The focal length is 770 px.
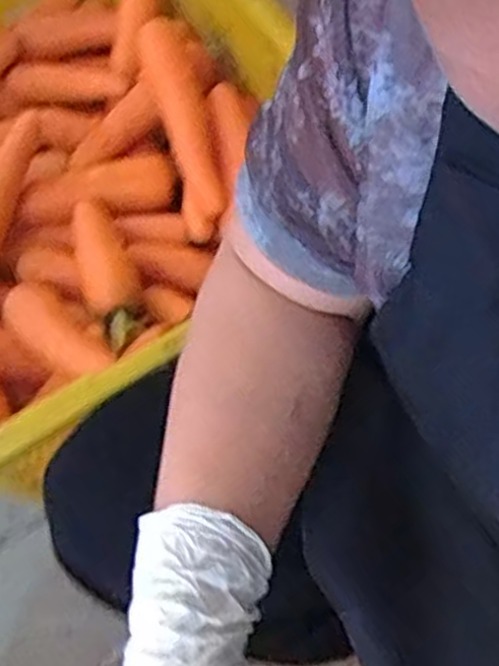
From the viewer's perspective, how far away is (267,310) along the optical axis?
400 mm

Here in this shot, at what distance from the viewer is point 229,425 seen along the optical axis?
0.379 meters

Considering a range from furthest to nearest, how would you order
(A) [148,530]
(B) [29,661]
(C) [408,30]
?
(B) [29,661] > (A) [148,530] > (C) [408,30]

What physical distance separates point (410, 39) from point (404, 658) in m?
0.343

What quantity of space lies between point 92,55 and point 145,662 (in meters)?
0.714

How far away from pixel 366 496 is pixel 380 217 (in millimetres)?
216

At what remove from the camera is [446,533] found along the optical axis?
1.546 feet

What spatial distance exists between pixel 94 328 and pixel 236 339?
0.307 m

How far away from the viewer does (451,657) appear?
0.447 metres

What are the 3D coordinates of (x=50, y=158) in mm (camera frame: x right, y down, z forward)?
(-199, -174, 759)

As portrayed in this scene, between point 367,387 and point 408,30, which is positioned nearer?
point 408,30

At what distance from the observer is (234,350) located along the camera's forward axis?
1.289ft

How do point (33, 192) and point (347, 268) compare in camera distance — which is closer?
point (347, 268)

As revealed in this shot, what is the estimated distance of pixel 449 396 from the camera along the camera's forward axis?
0.339 meters

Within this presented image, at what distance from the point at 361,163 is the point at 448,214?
0.132 ft

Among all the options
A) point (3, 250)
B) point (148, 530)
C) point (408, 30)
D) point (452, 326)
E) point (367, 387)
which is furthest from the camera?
point (3, 250)

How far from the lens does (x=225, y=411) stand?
1.252 ft

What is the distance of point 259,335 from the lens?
394mm

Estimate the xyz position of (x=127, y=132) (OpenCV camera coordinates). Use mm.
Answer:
(-123, -202, 764)

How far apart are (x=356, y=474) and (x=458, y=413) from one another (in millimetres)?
142

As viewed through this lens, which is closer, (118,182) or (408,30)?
(408,30)

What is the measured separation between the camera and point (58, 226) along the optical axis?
72.9 centimetres

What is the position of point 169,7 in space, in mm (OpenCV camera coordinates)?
(-94, -383, 888)
